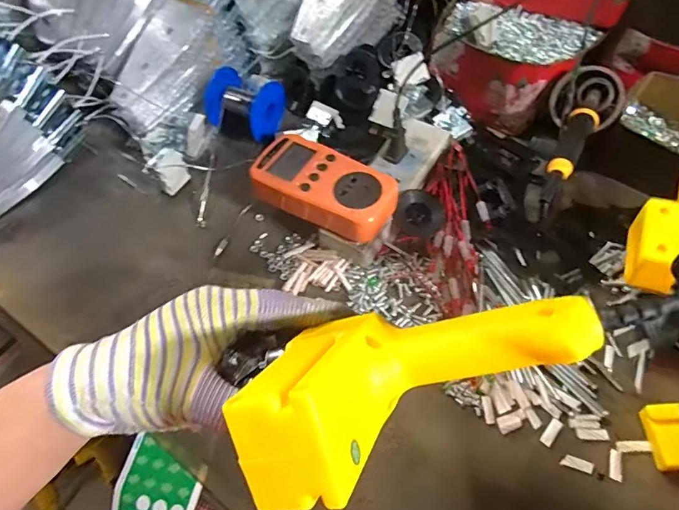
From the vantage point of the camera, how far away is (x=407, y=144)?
46.0 cm

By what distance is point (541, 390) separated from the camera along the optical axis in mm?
347

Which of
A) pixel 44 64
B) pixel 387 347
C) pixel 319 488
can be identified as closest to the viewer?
pixel 319 488

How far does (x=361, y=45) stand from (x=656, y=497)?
0.512 meters

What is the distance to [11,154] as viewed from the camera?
425mm

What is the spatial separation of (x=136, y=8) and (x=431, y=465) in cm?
52.8

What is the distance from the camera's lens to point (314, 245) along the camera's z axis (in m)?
0.429

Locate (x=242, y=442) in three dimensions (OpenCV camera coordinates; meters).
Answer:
(-0.039, 0.076, 0.177)

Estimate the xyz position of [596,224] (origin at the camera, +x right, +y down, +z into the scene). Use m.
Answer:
(0.246, -0.029, 0.428)

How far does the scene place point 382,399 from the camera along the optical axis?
221 millimetres

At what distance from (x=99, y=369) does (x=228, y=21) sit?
0.421m

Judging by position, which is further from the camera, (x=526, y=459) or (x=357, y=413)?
(x=526, y=459)

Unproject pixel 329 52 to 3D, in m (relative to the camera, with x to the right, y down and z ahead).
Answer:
(-0.011, -0.234, 0.514)

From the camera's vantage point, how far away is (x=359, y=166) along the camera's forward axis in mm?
398

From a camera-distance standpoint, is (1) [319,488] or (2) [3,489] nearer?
(1) [319,488]

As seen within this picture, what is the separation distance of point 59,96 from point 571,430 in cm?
54.9

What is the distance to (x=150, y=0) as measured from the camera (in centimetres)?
48.3

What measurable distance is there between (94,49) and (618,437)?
0.599 m

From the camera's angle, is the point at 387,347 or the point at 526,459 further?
the point at 526,459

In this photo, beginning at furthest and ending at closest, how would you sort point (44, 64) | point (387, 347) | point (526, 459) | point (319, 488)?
point (44, 64)
point (526, 459)
point (387, 347)
point (319, 488)

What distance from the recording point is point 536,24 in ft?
1.653

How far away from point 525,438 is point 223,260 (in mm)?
297

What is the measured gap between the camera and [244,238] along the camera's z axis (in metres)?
0.437
